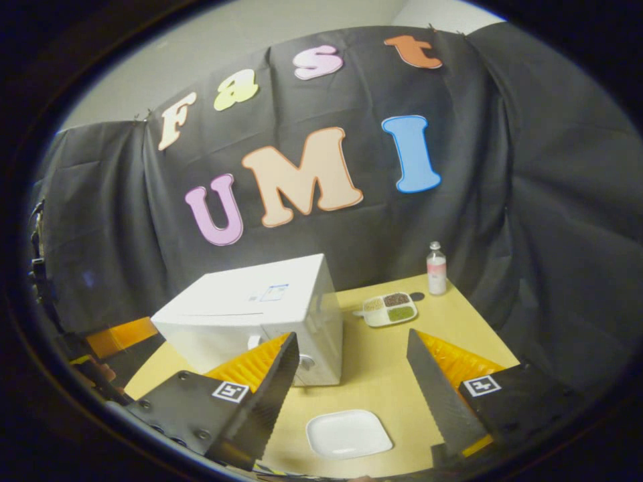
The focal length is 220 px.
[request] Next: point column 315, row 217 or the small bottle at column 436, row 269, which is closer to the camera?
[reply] Looks like the small bottle at column 436, row 269.
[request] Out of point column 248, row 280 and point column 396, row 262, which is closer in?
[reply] Should be point column 248, row 280.
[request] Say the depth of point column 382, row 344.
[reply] It's about 18.3 inches away.
